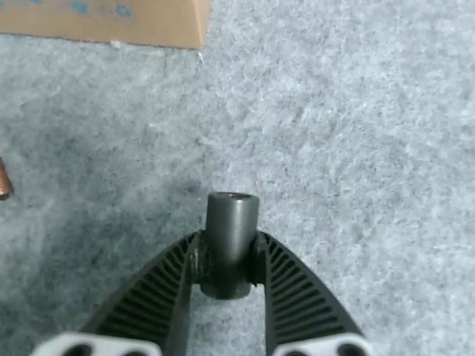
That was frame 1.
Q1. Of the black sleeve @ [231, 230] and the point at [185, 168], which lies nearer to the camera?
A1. the black sleeve @ [231, 230]

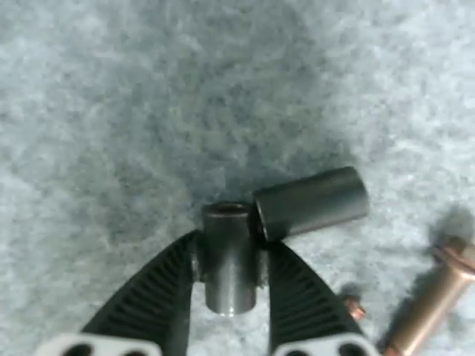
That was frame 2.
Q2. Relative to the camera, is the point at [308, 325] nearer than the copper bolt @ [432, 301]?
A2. yes

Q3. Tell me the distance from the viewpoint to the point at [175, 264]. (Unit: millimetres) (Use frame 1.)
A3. 103mm

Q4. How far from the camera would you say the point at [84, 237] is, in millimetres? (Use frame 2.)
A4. 110mm

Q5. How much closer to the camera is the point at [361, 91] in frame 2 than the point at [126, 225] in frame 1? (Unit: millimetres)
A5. 57mm

